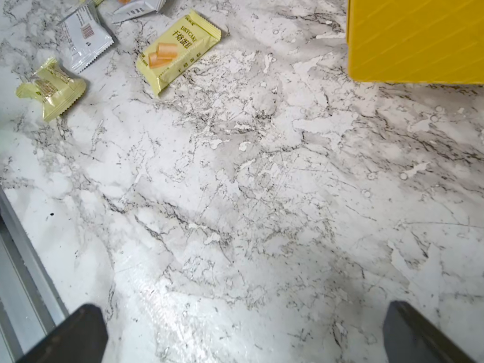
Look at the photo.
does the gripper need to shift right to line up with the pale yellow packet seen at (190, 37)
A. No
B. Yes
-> A.
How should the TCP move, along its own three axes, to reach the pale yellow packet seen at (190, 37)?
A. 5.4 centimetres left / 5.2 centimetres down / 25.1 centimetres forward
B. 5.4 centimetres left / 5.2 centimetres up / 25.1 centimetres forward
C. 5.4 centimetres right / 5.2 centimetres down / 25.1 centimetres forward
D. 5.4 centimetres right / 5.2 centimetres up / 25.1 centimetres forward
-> B.
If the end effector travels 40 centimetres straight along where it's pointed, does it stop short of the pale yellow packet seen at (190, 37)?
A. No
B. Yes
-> A.
